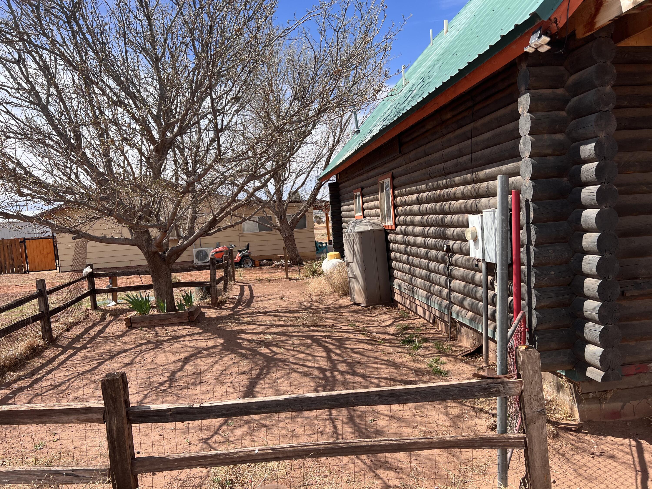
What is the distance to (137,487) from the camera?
3.00 meters

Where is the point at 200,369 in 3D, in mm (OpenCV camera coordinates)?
(-1749, 1743, 6113)

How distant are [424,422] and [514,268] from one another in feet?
6.00

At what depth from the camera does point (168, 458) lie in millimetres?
2941

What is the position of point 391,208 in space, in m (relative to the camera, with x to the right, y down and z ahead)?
(1.35, -0.75, 9.06)

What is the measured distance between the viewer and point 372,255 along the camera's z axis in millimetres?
9672

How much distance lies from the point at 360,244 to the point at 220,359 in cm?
417

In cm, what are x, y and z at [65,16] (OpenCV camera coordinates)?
(-441, -386, 744)

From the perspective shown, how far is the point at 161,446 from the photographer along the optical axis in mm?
4055

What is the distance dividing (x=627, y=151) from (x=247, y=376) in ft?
16.0

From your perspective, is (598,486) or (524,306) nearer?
(598,486)

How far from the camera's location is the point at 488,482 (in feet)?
11.2

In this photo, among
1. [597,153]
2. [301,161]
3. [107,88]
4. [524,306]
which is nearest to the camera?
[597,153]

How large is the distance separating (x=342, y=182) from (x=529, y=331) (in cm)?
1088

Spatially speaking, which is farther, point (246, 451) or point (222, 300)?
point (222, 300)

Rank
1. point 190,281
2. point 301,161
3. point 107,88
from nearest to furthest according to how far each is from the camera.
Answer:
point 107,88
point 190,281
point 301,161

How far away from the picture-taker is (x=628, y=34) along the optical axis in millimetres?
3721

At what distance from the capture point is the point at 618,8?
10.7ft

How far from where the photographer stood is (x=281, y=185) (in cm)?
1634

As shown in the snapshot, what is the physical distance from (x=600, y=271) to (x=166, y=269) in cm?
810

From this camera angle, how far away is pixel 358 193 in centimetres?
1203

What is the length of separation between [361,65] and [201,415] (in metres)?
7.72

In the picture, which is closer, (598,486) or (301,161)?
(598,486)
